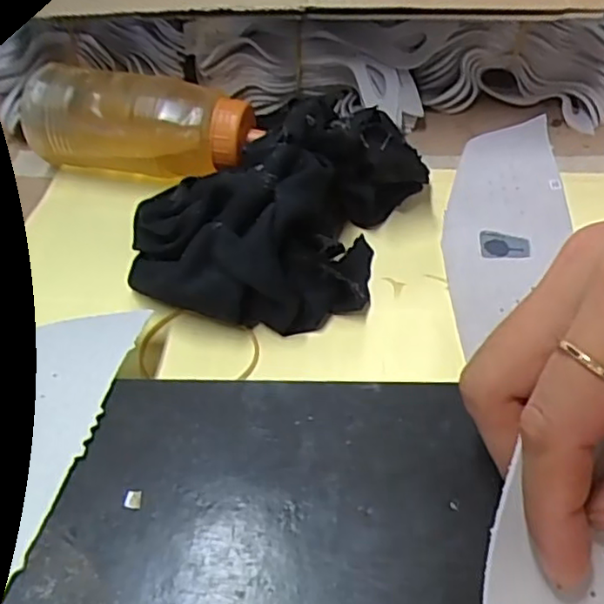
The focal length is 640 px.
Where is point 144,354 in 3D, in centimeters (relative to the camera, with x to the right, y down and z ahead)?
(-6.4, 2.1, 26.1)

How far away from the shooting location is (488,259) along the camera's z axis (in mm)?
283

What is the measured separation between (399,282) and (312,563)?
5.30 inches

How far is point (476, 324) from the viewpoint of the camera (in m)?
0.261

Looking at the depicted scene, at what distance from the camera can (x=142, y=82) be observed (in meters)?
0.322

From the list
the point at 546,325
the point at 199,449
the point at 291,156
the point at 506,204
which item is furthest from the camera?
the point at 506,204

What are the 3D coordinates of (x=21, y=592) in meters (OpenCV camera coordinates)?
(-0.077, 0.080, 0.177)

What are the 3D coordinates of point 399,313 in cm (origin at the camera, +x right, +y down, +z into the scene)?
(4.1, 0.5, 26.8)

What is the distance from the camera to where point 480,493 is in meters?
0.190

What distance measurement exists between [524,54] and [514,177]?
0.082 m

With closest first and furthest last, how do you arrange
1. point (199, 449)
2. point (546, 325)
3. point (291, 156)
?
point (546, 325) → point (199, 449) → point (291, 156)

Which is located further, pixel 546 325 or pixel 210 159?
pixel 210 159

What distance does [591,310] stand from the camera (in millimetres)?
152

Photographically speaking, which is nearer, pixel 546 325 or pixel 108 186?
pixel 546 325

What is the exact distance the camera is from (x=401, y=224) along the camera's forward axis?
304 millimetres

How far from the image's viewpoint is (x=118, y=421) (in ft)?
0.700

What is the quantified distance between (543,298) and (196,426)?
0.115 metres

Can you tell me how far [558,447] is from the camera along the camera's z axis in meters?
0.151

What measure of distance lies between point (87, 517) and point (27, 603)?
0.087ft

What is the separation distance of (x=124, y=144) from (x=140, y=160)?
0.039ft

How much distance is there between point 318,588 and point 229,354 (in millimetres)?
105

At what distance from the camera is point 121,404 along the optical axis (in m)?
0.218

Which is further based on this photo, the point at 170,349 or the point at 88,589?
the point at 170,349
